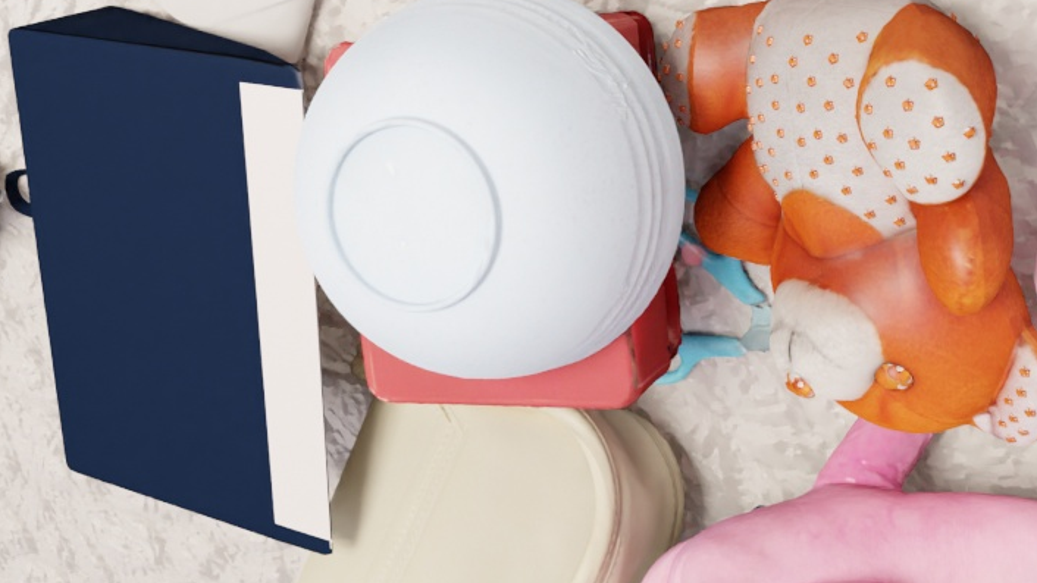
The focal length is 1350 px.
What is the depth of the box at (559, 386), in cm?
56.3
